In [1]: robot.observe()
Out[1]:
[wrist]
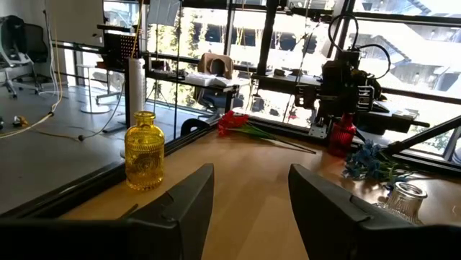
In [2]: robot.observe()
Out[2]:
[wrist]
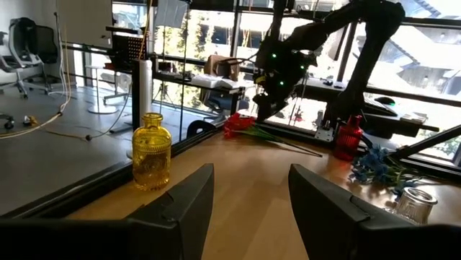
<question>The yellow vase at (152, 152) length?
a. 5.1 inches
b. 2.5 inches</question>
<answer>a</answer>
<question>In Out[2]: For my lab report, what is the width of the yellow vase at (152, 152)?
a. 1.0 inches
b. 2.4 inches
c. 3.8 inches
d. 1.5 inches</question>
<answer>b</answer>
